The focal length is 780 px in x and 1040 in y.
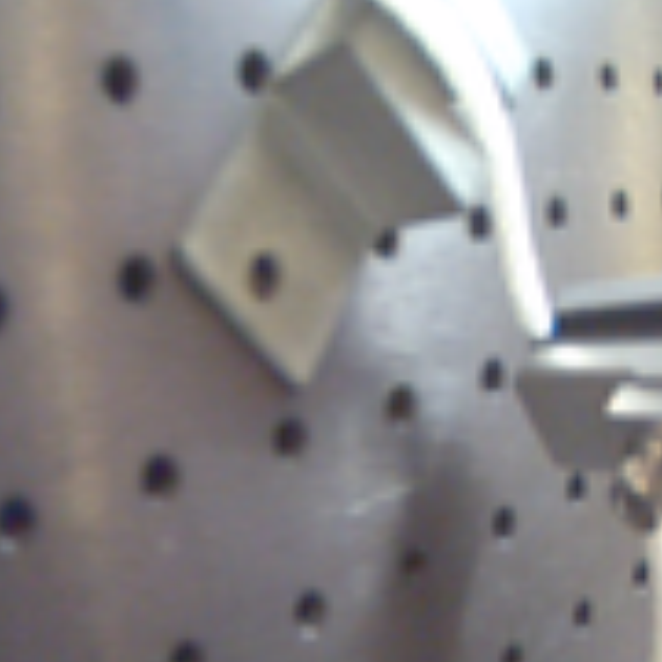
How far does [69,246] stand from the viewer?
4.52 inches

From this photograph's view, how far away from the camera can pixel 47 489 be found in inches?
4.42

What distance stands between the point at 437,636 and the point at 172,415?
0.066 m

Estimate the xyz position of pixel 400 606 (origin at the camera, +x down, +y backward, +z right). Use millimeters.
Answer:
(40, -147, 13)

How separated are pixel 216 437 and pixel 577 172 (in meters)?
0.099

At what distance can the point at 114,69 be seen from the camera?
0.401 ft

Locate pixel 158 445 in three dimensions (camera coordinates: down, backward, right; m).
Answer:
(0.014, -0.122, -0.028)

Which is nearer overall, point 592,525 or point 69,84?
point 69,84

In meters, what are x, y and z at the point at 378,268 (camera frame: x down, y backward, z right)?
(-0.009, -0.145, 0.009)

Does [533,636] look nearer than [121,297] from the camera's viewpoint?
No

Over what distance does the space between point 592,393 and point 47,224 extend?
0.086m

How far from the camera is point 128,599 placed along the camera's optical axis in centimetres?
11.9

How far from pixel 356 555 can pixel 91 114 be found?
75mm

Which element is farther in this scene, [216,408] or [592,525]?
[592,525]

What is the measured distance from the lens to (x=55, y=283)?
0.113 m

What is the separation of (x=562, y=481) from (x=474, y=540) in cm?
2.8

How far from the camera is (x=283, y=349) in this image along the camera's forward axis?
0.427 feet

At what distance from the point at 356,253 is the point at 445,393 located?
3.1cm

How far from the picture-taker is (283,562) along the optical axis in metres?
0.134

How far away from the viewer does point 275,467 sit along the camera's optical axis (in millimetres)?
133

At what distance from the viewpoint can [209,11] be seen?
4.99 inches
